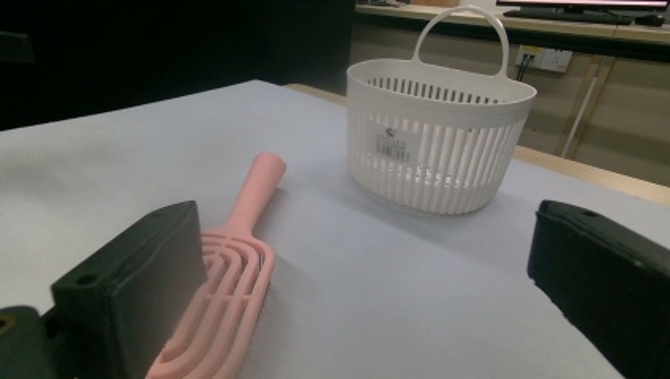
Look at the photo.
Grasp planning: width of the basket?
16.3 centimetres
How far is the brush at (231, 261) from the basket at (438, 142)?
16.6 centimetres
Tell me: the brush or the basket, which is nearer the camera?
the brush
